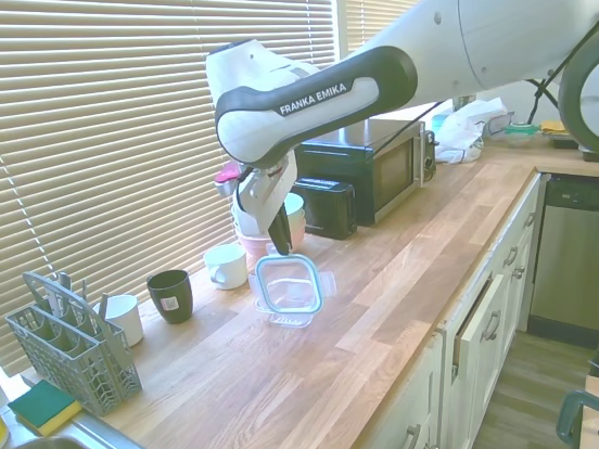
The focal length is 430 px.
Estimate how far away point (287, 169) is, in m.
0.74
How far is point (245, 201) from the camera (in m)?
0.62
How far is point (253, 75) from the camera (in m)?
0.57
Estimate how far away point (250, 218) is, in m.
0.63
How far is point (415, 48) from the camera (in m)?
0.41
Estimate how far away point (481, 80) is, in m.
0.42
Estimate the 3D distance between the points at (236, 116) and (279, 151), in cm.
6.1
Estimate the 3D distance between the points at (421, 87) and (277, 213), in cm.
36.4
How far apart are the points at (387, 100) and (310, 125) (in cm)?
9.0
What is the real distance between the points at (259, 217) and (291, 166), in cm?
15.9
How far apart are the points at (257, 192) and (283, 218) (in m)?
0.12
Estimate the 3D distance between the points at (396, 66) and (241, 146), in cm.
20.1
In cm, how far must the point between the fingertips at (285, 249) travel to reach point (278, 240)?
3.4
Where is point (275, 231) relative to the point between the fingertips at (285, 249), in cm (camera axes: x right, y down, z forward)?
-1.3, -3.2, -4.3
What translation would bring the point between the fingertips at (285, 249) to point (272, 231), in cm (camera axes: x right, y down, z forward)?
-1.7, -3.2, -4.2
